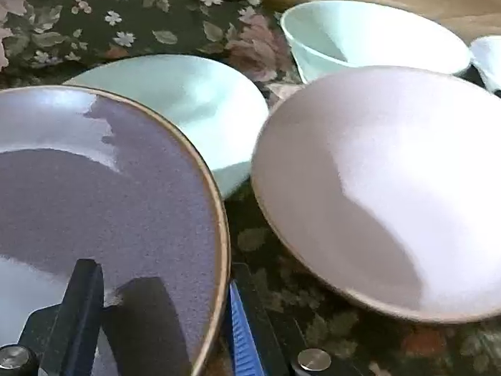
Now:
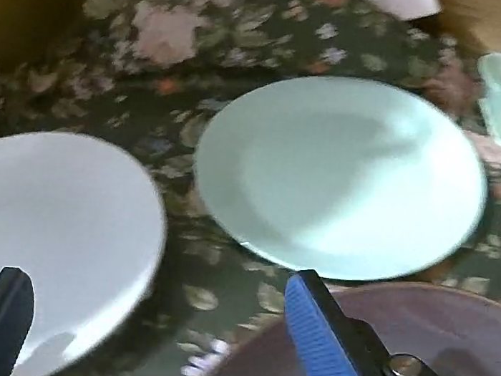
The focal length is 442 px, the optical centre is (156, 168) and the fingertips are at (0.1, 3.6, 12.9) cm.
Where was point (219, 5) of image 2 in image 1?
[17, 14]
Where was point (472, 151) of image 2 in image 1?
[265, 104]
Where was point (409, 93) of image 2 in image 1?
[207, 59]
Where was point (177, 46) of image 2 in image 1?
out of view
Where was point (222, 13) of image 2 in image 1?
[21, 21]
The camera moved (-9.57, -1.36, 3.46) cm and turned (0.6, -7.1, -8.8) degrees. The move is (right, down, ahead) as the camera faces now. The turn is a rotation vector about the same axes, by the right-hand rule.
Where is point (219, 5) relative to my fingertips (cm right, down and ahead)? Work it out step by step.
Match in image 1: (17, 14)
Lens distortion: too large to triangulate
Depth by eye ≈ 30.4 cm
Right of the camera ≈ 4.5 cm
Down from the camera ≈ -11.9 cm
From the fingertips = (right, down, depth) − fingertips = (4.5, -11.9, 30.4) − (0.1, 3.6, 12.9) = (4.4, -15.5, 17.5) cm
Between the fingers? no
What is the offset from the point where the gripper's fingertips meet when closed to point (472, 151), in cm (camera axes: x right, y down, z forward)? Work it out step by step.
Match in image 1: (265, 104)
Lens distortion: too large to triangulate
Depth by eye ≈ 23.4 cm
Right of the camera ≈ 20.5 cm
Down from the camera ≈ -1.1 cm
From the fingertips = (right, down, depth) − fingertips = (20.5, -1.1, 23.4) − (0.1, 3.6, 12.9) = (20.4, -4.7, 10.5) cm
Between the fingers? no
